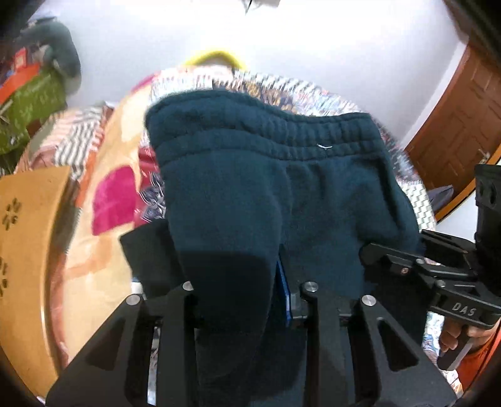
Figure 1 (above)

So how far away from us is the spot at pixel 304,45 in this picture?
Estimated at 32.3 inches.

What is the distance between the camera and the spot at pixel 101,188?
Somewhere near 8.4 inches.

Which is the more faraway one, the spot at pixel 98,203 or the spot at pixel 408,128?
The spot at pixel 408,128 sits farther back.

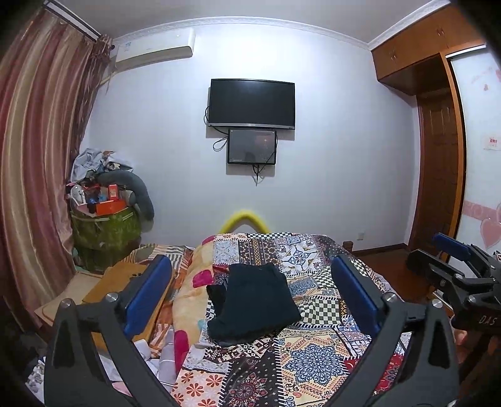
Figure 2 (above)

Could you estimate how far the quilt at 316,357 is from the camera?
Looks like 11.7 inches.

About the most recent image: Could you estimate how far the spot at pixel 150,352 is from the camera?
The spot at pixel 150,352 sits about 15.3 inches away.

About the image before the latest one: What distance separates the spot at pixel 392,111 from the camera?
I'd say 50.6 inches.

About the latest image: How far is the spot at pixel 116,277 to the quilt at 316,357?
It comes to 32.2 inches.

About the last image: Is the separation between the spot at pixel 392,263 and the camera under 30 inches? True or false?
False.

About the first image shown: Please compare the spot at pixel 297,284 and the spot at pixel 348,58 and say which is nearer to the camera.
Looks like the spot at pixel 297,284.

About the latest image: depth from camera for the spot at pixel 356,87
I'd say 59.7 inches.

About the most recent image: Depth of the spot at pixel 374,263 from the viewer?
Roughly 66.0 inches.

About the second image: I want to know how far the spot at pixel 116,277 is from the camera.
It's roughly 25.7 inches from the lens.

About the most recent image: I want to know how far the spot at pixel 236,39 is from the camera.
Looks like 52.9 inches.

